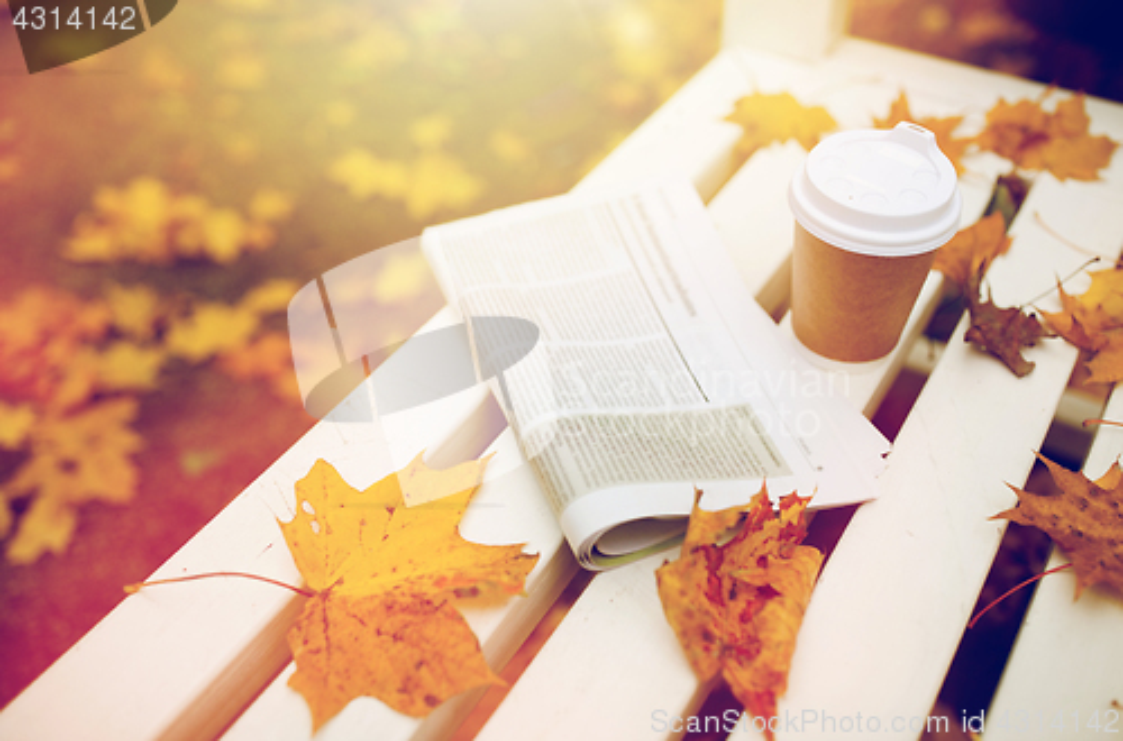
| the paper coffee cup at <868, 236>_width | 7.2 centimeters |
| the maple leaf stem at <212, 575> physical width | 0.2 centimeters |
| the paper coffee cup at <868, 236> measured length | 12.2 centimeters |
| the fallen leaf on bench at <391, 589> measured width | 12.2 centimeters |
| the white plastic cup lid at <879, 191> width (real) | 8.3 centimeters |
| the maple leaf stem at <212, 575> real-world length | 9.5 centimeters |
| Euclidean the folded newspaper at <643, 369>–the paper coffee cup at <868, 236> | 14.8 centimeters |
